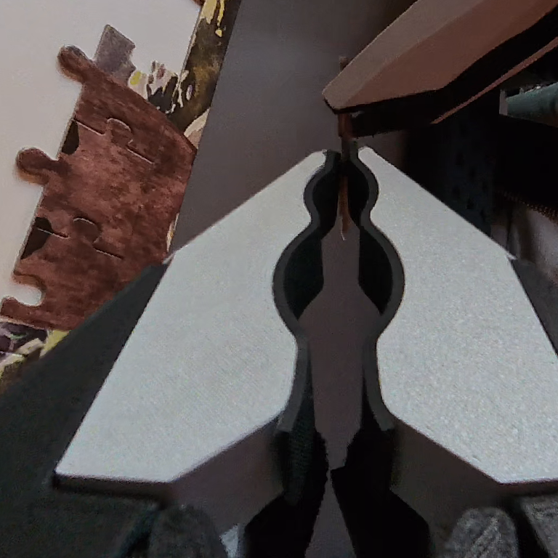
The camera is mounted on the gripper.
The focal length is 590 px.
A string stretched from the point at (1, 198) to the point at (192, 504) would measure 12.5 cm.
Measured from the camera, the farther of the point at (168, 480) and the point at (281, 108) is the point at (281, 108).
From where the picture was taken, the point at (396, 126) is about 16.4 cm away.
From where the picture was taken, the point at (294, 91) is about 25.1 cm away.
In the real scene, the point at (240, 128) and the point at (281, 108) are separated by 2.8 cm, point to point.
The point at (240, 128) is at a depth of 22.9 cm.
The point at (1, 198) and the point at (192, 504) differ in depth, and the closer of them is the point at (192, 504).
